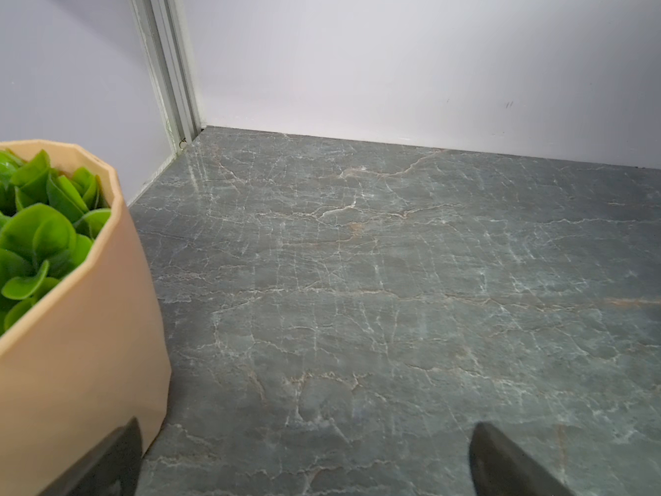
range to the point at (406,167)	377 mm
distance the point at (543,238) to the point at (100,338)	325 mm
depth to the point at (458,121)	407 mm
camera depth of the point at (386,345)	221 mm
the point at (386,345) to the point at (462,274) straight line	89 mm
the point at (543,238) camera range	303 mm
